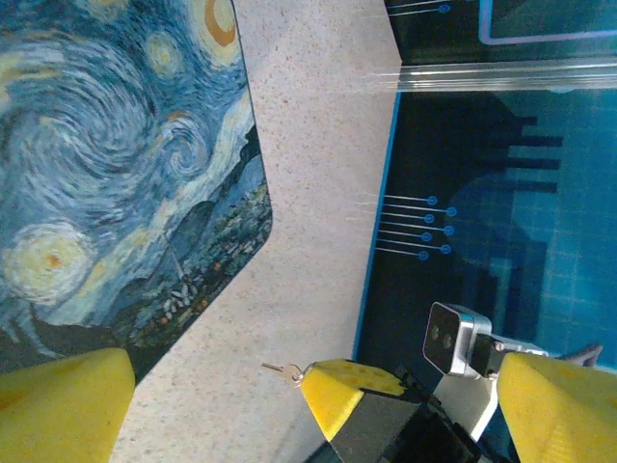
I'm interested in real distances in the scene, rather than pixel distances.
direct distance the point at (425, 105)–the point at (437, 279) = 37 cm.
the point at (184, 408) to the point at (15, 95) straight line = 25 cm.
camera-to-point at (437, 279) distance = 72 cm.
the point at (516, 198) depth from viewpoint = 69 cm.
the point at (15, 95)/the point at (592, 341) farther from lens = The point at (592, 341).
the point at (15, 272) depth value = 10 cm.
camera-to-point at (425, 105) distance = 80 cm.
